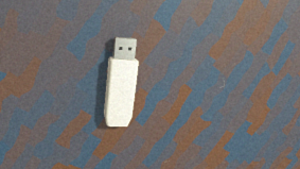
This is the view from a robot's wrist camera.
<question>Along the viewing direction, how far away is the plug at 121,83?
A. 4 inches B. 7 inches</question>
<answer>B</answer>
<question>Distance of point 243,77 from the lens?
A. 13 inches B. 8 inches C. 21 inches</question>
<answer>B</answer>
<question>how far away is point 220,149 from the plug at 121,83
A. 18 inches B. 4 inches C. 6 inches D. 11 inches</question>
<answer>B</answer>
<question>Which of these two is further from the camera: point 32,67, point 225,84?
A. point 225,84 B. point 32,67</question>
<answer>A</answer>
<question>Is it point 20,137 or point 220,149 that's farther from the camera?
A. point 20,137 B. point 220,149</question>
<answer>B</answer>
